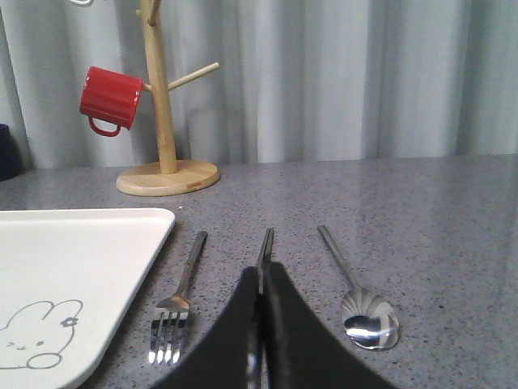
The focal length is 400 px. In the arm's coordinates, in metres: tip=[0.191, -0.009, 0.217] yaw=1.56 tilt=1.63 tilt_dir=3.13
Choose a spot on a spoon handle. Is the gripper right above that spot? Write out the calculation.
Spoon handle: pixel (342, 262)
Where the gripper would land: below the picture
Error right in the picture ~ 0.064 m
Error up in the picture ~ 0.206 m
Picture right, in the arm's axes = (cos(yaw), sin(yaw)) = (cos(1.56), sin(1.56)) = (0.011, 1.000)
Picture up, in the arm's axes = (-sin(yaw), cos(yaw)) = (-1.000, 0.011)
Move = error right * picture right + error up * picture up = 0.064 * (0.011, 1.000) + 0.206 * (-1.000, 0.011) = (-0.205, 0.066) m
New position = tip + move = (0.191, -0.009) + (-0.205, 0.066) = (-0.014, 0.057) m
Distance to move = sqrt((-0.205)**2 + 0.066**2) = 0.215 m
Lined up (within 0.02 m)? 0.215 >= 0.02, so no
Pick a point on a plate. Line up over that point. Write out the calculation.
Plate: pixel (74, 265)
Where the gripper would land: below the picture
Error right in the picture ~ -0.172 m
Error up in the picture ~ 0.219 m
Picture right, in the arm's axes = (cos(yaw), sin(yaw)) = (cos(1.56), sin(1.56)) = (0.011, 1.000)
Picture up, in the arm's axes = (-sin(yaw), cos(yaw)) = (-1.000, 0.011)
Move = error right * picture right + error up * picture up = -0.172 * (0.011, 1.000) + 0.219 * (-1.000, 0.011) = (-0.221, -0.170) m
New position = tip + move = (0.191, -0.009) + (-0.221, -0.170) = (-0.030, -0.179) m
Distance to move = sqrt((-0.221)**2 + (-0.170)**2) = 0.279 m
Lined up to begin with (within 0.02 m)? 0.279 >= 0.02, so no
